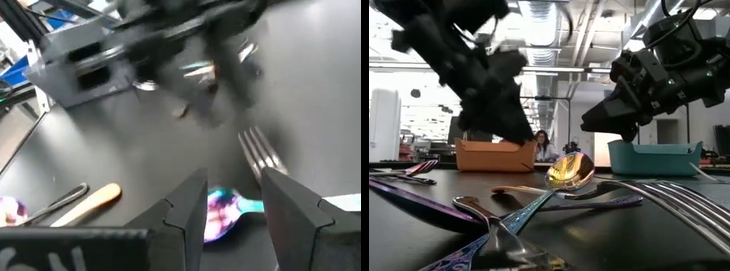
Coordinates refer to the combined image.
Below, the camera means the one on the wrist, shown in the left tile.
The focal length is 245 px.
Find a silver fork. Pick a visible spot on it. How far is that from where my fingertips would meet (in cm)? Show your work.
Where the fingertips would meet: at (232, 178), depth ≈ 10.9 cm
Silver fork: at (260, 157), depth ≈ 23.0 cm
Forward = object depth - fingertip depth = 23.0 - 10.9 = 12.1 cm
Right of the fingertips ≈ 3.7 cm
Down from the fingertips ≈ 0.0 cm
Straight-line distance = sqrt(forward^2 + right^2 + down^2) = sqrt(12.1^2 + 3.7^2 + 0.0^2) = 12.7 cm
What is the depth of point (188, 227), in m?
0.066
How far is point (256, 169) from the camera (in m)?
0.222
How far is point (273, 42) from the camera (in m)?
0.387
